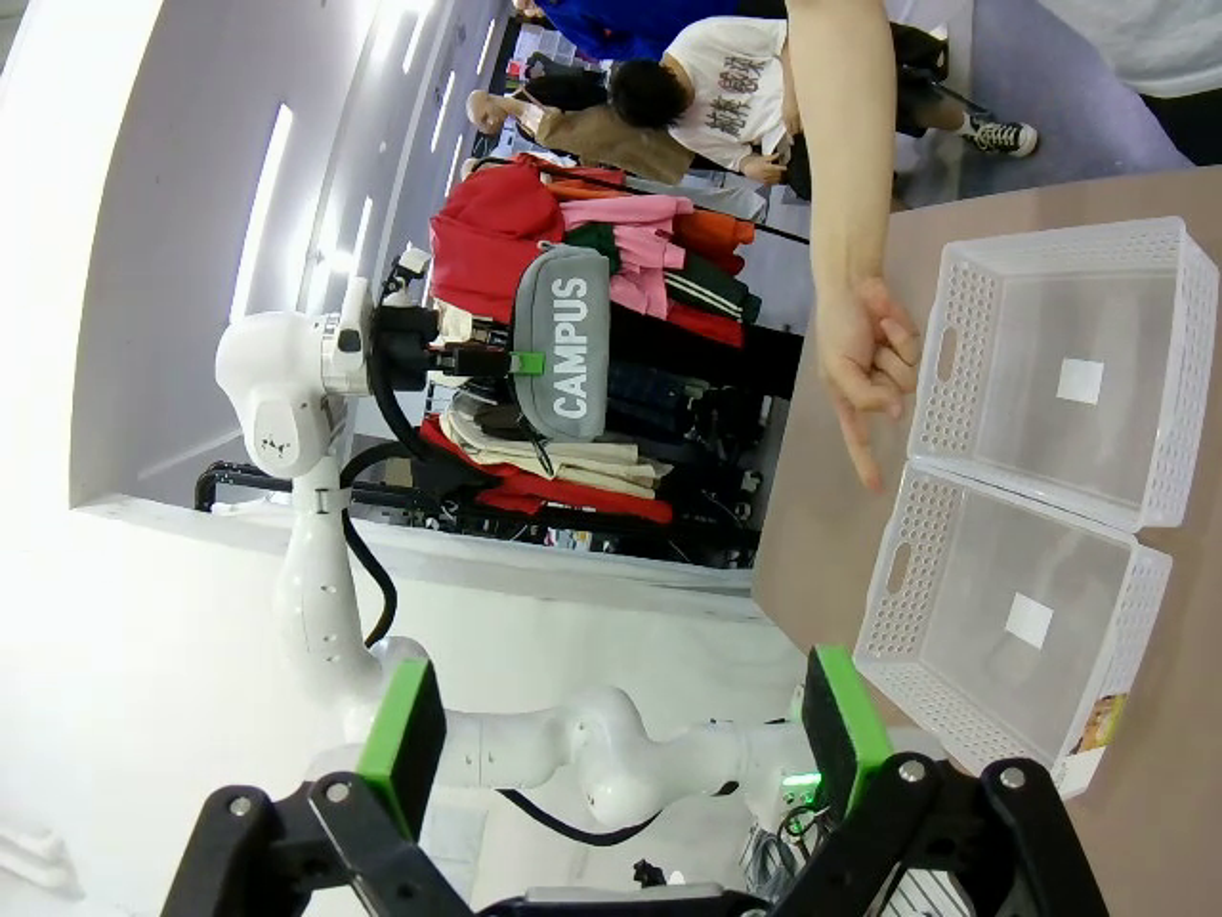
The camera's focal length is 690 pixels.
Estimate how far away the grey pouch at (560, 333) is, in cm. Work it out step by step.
Real span: about 20.5 cm
Endpoints: (557, 440), (564, 245)
Span in the image = sqrt((564 - 557)^2 + (440 - 245)^2) = 195 px
Depth = focal length * real span / span in the image = 690 * 20.5 / 195 = 72.5 cm
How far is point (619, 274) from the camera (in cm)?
183.7
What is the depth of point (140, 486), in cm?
213.9
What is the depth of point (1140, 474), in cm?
41.6
